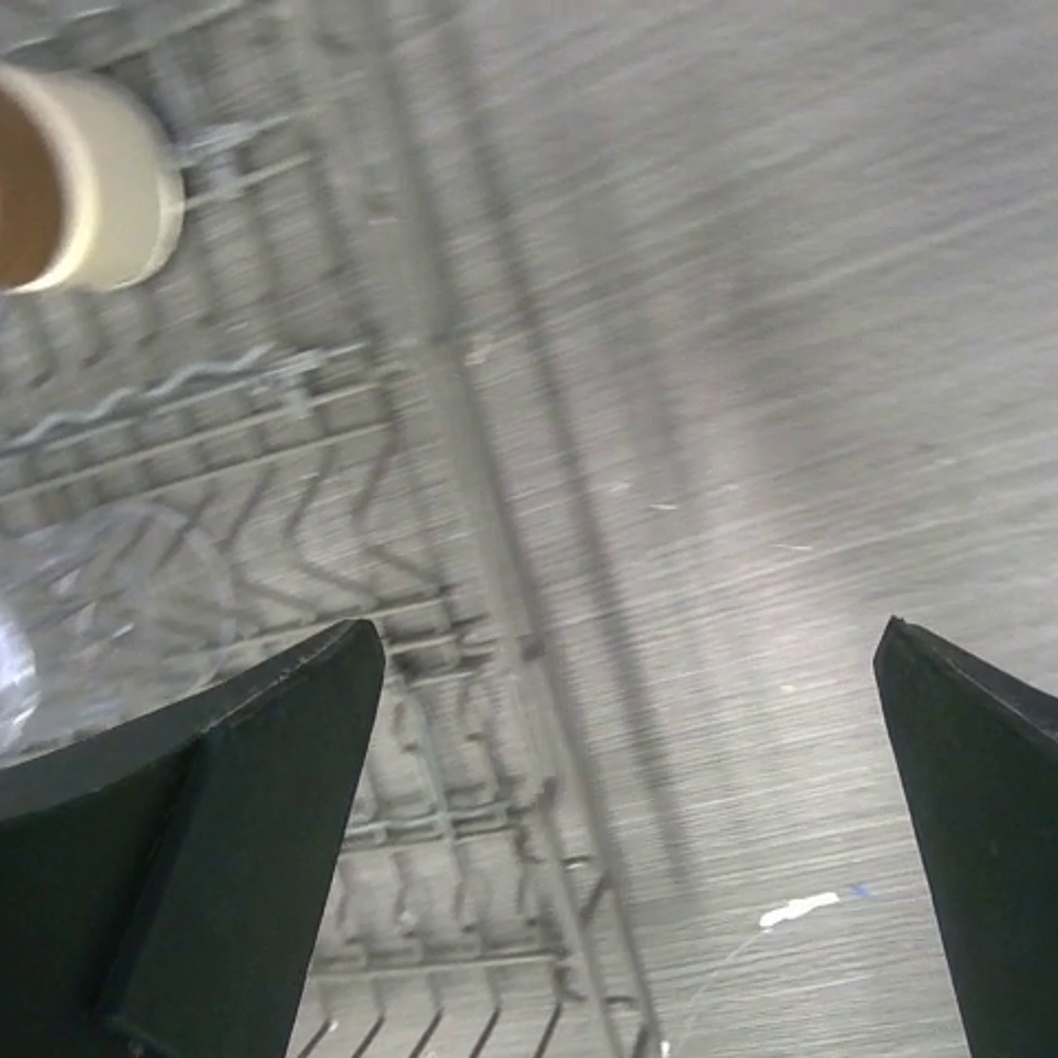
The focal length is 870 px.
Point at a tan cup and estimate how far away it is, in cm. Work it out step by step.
Position in the image: (109, 177)
Endpoints: (63, 73), (63, 287)
Apparent size = 287 - 73 = 214 px
Actual size ≈ 7.1 cm
Depth = focal length · actual size / apparent size = 870 · 7.1 / 214 = 28.9 cm
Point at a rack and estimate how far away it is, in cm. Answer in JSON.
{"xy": [276, 391], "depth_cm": 33.9}
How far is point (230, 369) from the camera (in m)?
0.341
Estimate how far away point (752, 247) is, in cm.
29.2
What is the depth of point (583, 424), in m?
0.317
